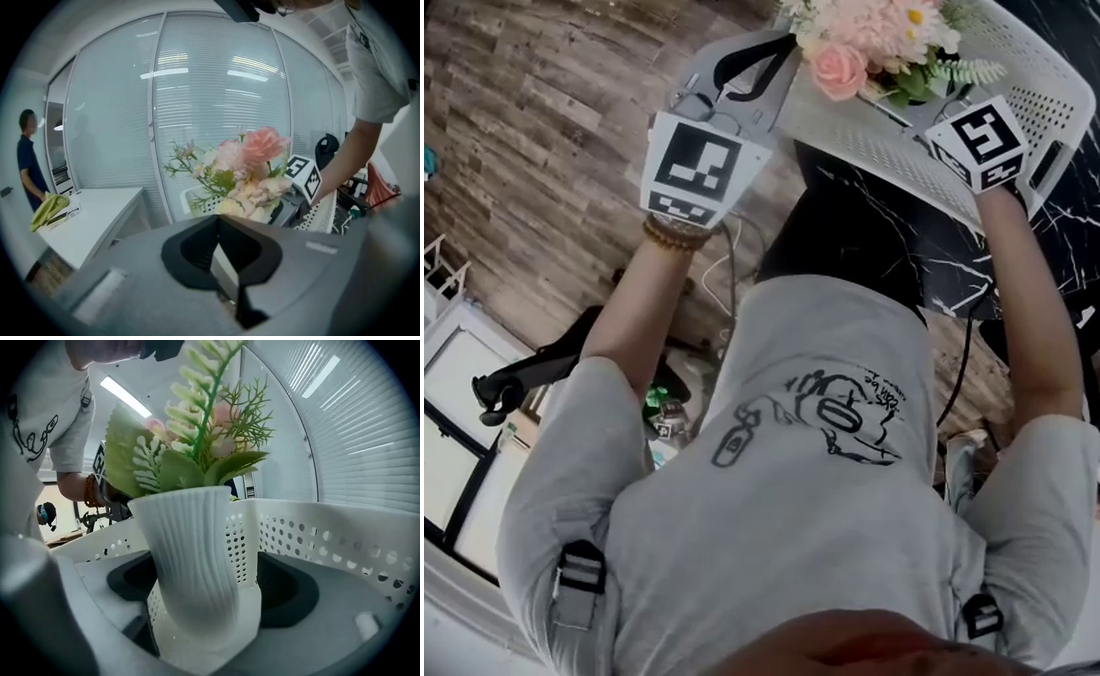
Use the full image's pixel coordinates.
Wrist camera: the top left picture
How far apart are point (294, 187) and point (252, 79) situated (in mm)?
848

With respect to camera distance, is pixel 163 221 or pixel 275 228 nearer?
pixel 275 228

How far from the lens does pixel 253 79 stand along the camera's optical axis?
592mm

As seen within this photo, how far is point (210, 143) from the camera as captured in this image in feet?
2.13

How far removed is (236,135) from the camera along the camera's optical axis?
673mm

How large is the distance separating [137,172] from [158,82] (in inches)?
24.42

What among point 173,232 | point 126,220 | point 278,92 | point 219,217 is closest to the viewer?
point 173,232

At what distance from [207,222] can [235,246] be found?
3.4cm

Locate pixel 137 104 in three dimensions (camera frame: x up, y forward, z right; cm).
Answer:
(39.8, 48.2, -49.2)

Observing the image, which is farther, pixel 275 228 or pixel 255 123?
pixel 255 123

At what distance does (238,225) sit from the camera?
0.259ft

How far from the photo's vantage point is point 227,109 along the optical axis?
2.034 feet

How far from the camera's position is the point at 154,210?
67.9cm

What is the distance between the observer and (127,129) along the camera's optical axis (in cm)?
50.8

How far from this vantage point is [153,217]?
692mm

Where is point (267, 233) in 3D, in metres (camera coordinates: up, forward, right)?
(-0.053, 0.062, 0.042)

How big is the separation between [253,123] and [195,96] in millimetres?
448
